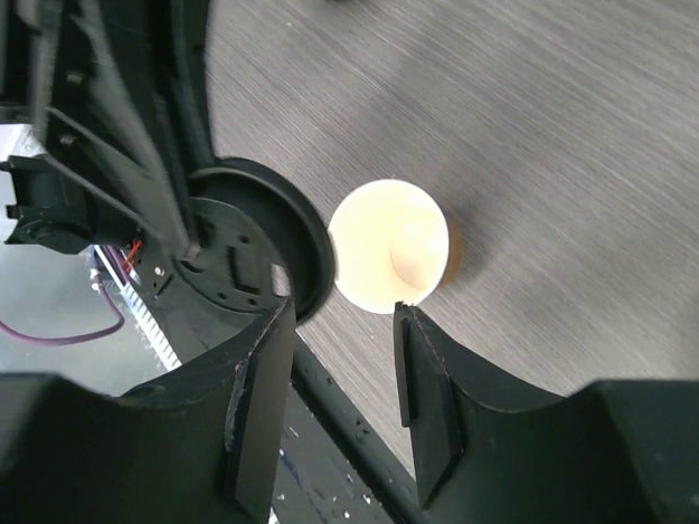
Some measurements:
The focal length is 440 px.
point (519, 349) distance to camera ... 334 millimeters
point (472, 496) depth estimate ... 67 millimeters
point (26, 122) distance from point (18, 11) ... 43 millimeters
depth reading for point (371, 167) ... 398 millimeters
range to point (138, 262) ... 542 millimeters
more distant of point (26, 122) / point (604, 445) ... point (26, 122)
